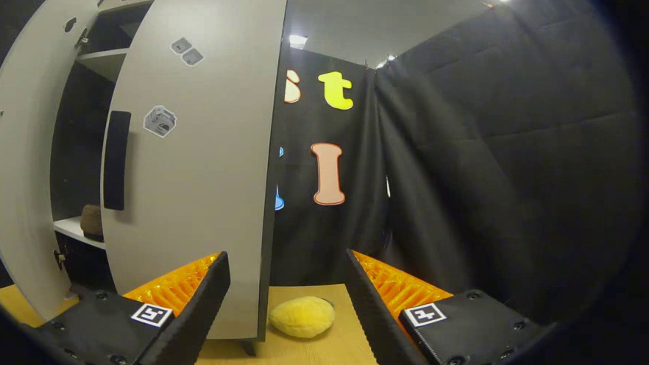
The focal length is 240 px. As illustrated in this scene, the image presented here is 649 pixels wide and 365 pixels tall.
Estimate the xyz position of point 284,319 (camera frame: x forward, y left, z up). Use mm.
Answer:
(582, 96, -466)

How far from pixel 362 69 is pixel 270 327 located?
1.358 meters

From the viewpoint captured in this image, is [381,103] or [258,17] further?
[381,103]

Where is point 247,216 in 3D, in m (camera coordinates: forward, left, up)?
(0.356, 0.120, -0.064)

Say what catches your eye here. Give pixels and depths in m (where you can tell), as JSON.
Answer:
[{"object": "shoe", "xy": [92, 221], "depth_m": 0.284}, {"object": "cabinet", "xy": [94, 51]}]

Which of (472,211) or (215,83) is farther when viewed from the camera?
(472,211)

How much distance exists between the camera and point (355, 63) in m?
1.108

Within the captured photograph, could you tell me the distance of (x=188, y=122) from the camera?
298 millimetres

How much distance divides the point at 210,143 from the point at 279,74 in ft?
0.585

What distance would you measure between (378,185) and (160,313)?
41.50 inches

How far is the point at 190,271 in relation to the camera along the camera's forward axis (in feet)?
0.373

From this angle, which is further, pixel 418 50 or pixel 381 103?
pixel 381 103

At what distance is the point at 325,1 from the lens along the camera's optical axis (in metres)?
1.139

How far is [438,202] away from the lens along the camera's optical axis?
0.816m

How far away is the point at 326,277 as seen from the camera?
1029mm

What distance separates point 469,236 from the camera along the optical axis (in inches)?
26.36

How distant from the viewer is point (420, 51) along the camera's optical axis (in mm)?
865

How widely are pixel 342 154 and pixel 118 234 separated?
90.2 centimetres
